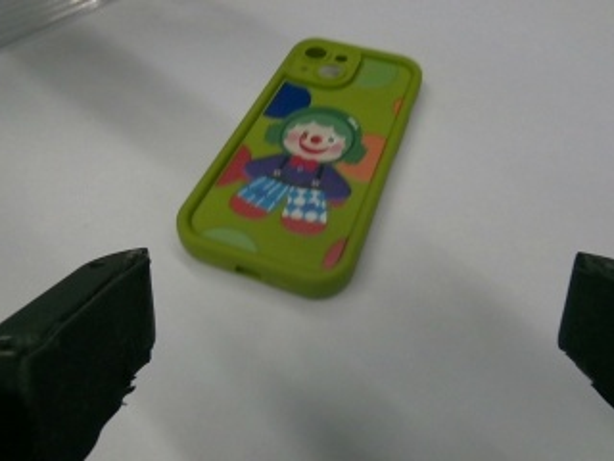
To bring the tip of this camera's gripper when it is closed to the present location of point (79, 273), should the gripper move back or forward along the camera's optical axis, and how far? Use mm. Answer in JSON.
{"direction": "back", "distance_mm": 36}

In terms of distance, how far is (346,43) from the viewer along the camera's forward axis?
238mm

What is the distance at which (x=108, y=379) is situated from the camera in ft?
0.23

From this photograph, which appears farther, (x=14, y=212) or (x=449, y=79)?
(x=449, y=79)

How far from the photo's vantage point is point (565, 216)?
180mm

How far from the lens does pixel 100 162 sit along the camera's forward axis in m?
0.21

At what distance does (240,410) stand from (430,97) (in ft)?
0.61

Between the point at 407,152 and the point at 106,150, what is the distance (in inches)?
5.95

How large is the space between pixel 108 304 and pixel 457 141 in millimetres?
185

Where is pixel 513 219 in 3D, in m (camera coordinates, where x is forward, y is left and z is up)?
(0.180, -0.090, 0.005)

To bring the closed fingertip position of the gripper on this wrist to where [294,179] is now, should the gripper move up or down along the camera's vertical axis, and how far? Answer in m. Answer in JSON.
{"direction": "up", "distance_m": 0.029}

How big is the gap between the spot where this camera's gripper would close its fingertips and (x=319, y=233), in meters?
0.06

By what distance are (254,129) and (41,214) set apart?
104 mm

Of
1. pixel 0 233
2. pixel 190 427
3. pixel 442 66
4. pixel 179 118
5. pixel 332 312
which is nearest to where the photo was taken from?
pixel 190 427

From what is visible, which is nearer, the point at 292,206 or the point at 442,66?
the point at 292,206

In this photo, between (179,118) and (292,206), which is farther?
(179,118)

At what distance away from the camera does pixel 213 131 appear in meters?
0.22

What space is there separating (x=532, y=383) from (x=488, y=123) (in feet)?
0.44

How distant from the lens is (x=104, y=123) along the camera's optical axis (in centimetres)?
22.4

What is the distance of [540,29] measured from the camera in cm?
26.5

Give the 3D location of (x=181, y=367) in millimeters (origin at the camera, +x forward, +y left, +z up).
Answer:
(148, 44, -48)

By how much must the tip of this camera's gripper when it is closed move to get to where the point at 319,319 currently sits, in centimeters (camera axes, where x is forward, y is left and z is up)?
(4.4, 0.6, -2.7)

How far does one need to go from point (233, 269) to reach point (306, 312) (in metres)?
0.03

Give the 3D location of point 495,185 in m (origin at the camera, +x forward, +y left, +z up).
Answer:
(0.192, -0.088, 0.021)

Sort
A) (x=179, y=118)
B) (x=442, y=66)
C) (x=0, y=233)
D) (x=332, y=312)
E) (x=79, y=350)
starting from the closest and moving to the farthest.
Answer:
1. (x=79, y=350)
2. (x=332, y=312)
3. (x=0, y=233)
4. (x=179, y=118)
5. (x=442, y=66)

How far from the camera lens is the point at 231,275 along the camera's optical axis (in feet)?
0.55

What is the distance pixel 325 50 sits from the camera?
23.6cm
